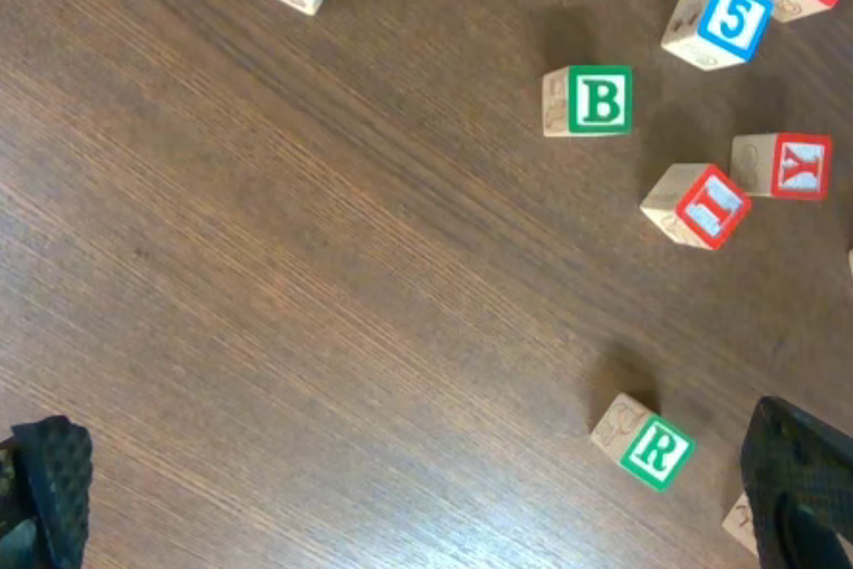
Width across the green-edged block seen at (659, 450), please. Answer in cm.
Around 2.7 cm.

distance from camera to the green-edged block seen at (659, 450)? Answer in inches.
Around 11.8 in.

